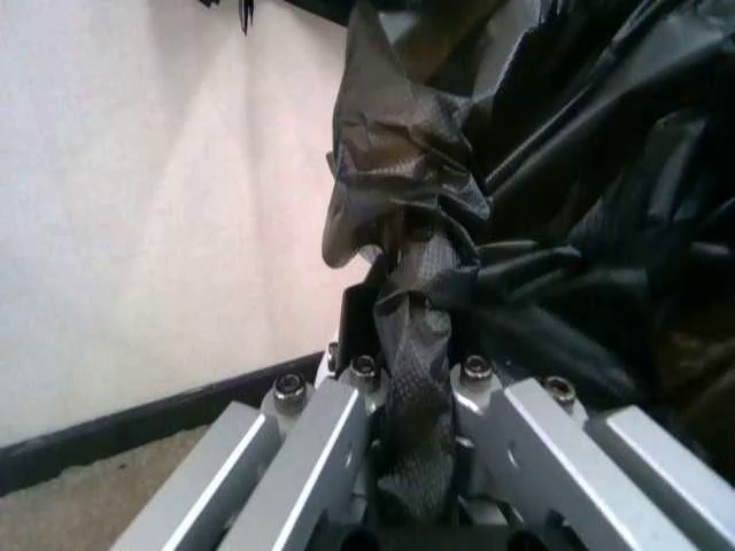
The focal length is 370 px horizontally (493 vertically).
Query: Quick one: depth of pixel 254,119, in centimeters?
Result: 37.4cm.
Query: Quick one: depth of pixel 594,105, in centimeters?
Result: 13.2cm.
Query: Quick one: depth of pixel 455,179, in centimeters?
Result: 10.9cm.
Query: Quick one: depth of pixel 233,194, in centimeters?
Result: 39.8cm.
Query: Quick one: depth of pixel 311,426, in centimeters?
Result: 7.6cm.
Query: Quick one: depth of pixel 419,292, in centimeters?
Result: 10.4cm.
